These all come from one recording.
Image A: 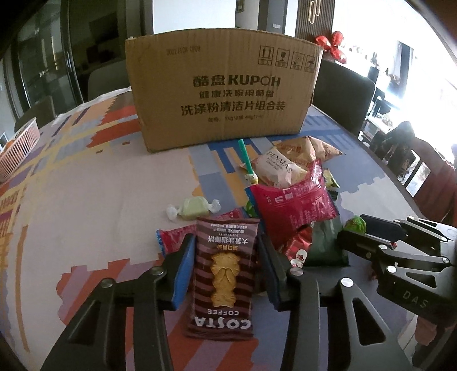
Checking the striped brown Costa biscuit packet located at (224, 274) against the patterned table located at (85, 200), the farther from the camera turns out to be the patterned table.
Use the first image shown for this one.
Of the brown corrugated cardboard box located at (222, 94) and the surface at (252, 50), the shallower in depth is the surface at (252, 50).
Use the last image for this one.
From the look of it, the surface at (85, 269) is 0.11 m from the camera.
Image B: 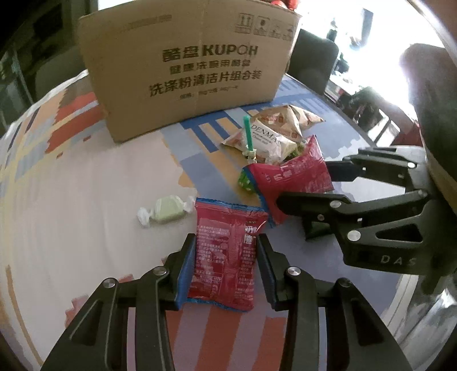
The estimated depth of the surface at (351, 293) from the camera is 0.05 m.
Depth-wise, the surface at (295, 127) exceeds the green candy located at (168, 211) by 0.03 m.
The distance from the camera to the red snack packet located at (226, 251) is 0.11 m.
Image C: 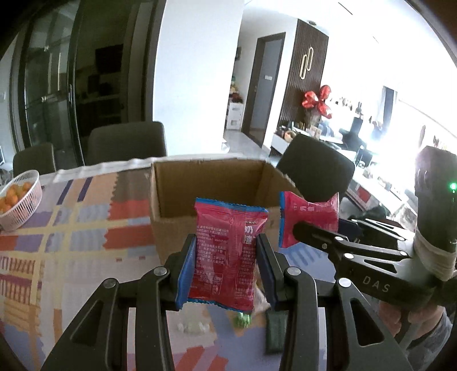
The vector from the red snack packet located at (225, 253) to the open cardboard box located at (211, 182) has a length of 0.25 m.
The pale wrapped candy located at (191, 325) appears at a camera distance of 0.21 m.
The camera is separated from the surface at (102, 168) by 0.52 m.
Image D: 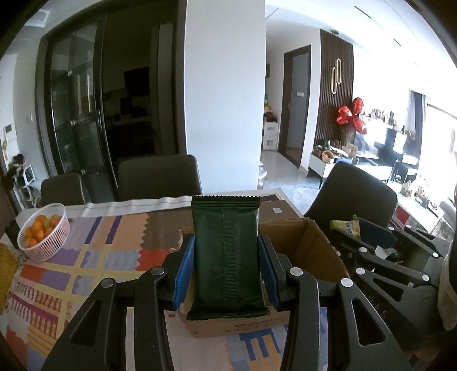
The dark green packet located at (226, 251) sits 0.11 m from the camera.
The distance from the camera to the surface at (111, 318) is 0.05 m.
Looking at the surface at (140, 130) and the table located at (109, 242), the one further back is the surface at (140, 130).
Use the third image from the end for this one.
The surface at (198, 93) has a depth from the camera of 0.17 m.
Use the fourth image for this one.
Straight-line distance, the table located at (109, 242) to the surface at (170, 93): 1.19 m.
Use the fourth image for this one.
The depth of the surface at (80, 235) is 0.42 m.
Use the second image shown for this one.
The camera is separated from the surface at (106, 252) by 0.11 m.
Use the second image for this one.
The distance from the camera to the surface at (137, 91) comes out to 0.13 m.
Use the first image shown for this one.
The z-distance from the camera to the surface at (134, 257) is 0.13 m.
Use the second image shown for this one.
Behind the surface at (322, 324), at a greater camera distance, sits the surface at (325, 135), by 0.12 m.
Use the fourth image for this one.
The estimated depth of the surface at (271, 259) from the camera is 0.09 m.
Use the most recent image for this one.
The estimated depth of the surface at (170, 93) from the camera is 1.16 m.
